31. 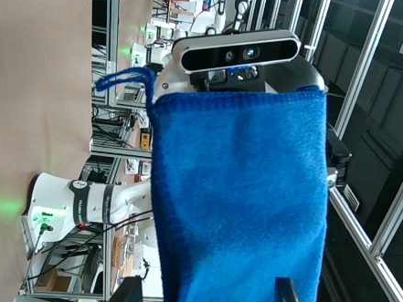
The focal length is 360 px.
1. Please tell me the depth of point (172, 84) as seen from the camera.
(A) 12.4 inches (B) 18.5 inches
A
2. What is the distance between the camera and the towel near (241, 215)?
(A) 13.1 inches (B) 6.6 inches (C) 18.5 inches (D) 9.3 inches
B
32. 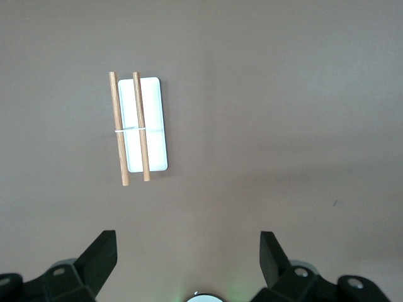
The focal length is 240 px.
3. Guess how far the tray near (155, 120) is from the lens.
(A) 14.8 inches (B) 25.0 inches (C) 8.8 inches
B
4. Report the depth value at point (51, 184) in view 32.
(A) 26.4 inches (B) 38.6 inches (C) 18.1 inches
A
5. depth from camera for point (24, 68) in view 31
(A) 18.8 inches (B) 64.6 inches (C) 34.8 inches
C
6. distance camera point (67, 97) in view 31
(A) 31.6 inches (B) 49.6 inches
B
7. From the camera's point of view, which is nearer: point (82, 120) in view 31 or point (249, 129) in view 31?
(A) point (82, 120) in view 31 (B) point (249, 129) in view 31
B
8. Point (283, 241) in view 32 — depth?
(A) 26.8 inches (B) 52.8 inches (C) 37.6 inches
A
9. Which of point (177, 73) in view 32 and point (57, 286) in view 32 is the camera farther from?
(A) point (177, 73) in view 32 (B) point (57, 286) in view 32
A
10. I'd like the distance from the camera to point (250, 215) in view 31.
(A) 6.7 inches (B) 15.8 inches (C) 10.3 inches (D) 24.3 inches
A
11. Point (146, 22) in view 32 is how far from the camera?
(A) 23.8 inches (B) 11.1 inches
A
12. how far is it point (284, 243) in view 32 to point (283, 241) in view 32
0.4 inches
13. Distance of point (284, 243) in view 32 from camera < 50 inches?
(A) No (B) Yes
B
